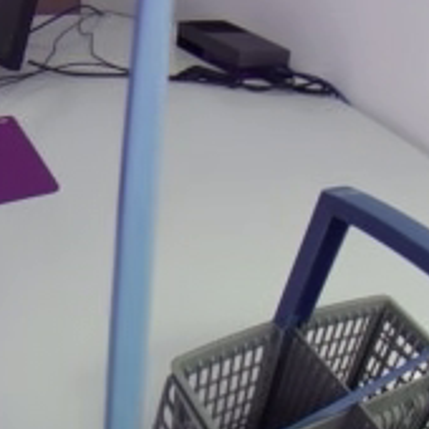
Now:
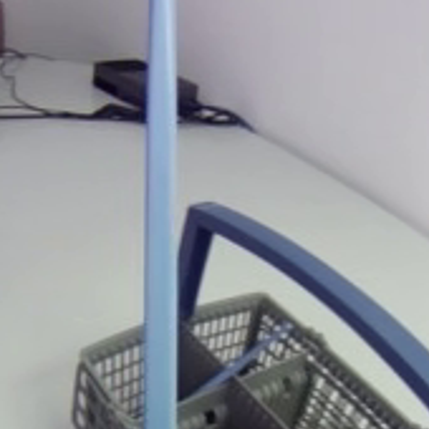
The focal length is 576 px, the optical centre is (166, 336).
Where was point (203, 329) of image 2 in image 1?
[316, 335]
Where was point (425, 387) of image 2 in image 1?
out of view
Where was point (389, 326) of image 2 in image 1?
out of view
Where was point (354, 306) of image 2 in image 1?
out of view
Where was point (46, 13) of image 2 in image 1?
out of view
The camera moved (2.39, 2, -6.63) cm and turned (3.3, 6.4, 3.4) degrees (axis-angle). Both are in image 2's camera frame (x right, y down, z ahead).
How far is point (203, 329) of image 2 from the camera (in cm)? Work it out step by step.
Match in image 1: (316, 335)
Lens distortion: small
Without the rotation = (316, 335) rotated by (-3.3, -6.4, -3.4) degrees = (250, 361)
Disparity in x = 250 - 203 = 47 px
Pixels from centre = 250 - 166 = 84 px
Depth = (focal length × move right - pixels from centre × move ahead) / disparity = (576 × 2.39 - 84 × (-6.63)) / 47 = (1376.64 - (-556.92)) / 47 = 1933.56 / 47 = 41.1 cm
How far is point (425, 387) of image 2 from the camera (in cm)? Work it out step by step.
Match in image 1: out of view, so can't triangulate
Estimated depth ≈ 21.0 cm
